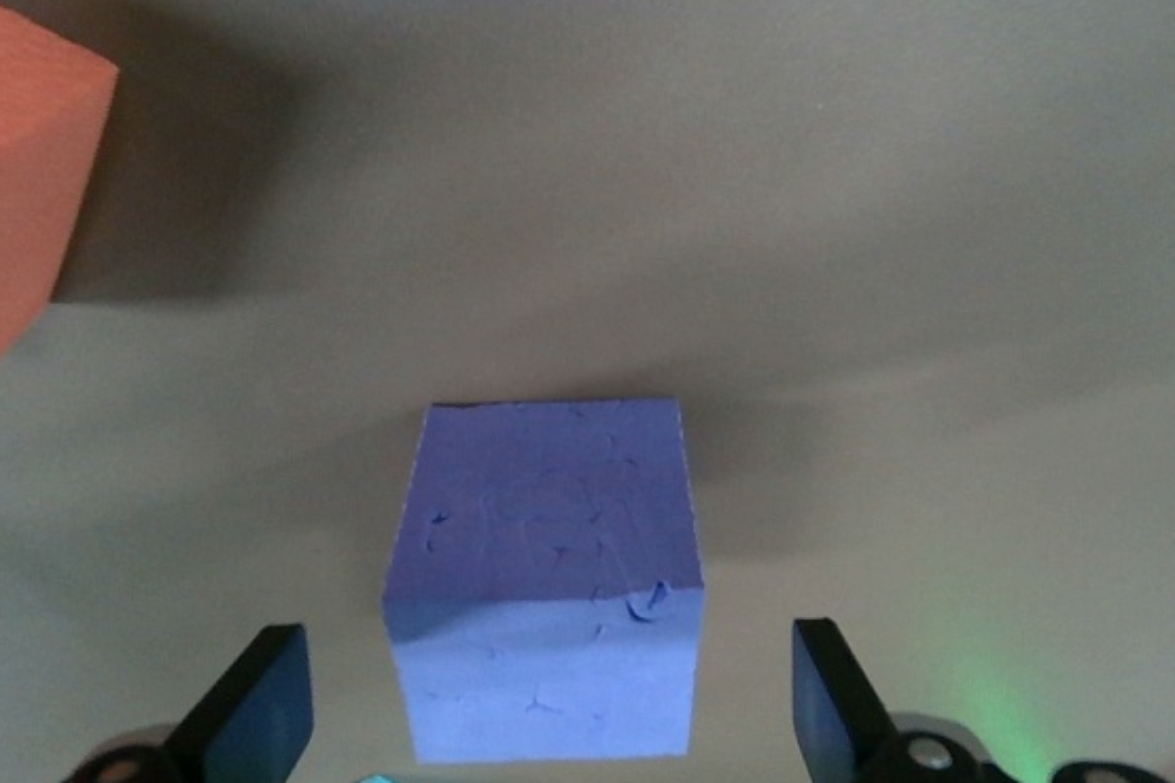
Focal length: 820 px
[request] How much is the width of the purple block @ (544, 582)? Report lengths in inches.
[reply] Around 2 inches, I'd say.
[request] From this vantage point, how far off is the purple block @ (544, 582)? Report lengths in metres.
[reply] 0.15 metres from the camera.
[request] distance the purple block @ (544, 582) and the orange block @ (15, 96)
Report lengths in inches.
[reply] About 5 inches apart.
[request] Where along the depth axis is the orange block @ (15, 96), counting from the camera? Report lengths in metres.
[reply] The depth is 0.13 metres.
